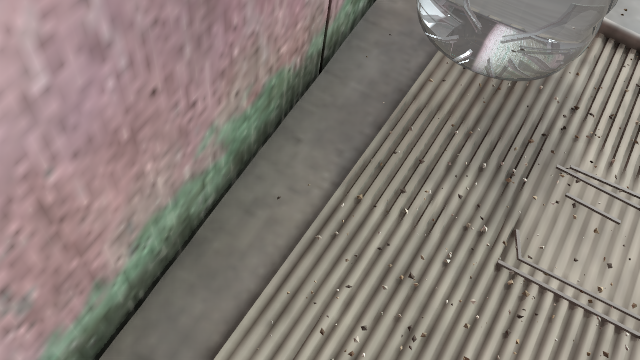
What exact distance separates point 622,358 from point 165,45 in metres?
0.182

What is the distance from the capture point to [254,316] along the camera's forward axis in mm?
206

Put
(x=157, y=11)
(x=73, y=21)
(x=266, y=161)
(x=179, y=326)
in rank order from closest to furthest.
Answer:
(x=73, y=21)
(x=157, y=11)
(x=179, y=326)
(x=266, y=161)

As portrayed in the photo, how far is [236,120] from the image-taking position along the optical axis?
0.215 meters

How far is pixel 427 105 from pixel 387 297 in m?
0.091

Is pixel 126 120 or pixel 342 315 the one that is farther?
pixel 342 315

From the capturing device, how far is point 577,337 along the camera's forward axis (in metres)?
0.214

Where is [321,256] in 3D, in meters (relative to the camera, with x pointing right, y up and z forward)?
(0.001, -0.028, 0.221)

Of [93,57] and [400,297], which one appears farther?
[400,297]

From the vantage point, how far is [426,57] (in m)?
0.285

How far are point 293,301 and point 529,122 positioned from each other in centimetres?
13.2

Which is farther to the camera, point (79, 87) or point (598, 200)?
point (598, 200)

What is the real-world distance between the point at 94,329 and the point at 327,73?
146 mm

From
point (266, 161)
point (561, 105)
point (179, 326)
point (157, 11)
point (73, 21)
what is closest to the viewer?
point (73, 21)

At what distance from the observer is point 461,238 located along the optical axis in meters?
0.231

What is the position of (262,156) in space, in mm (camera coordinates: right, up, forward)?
(-23, 10, 246)

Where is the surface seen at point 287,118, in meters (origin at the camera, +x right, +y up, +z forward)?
(-0.014, 0.026, 0.257)

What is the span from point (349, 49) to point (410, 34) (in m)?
0.033

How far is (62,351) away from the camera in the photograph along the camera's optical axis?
0.176 metres

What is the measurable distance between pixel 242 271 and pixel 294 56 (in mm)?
86

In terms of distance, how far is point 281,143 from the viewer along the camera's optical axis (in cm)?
25.0

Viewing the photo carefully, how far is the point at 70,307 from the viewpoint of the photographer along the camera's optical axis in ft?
0.550

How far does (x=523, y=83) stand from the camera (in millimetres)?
276
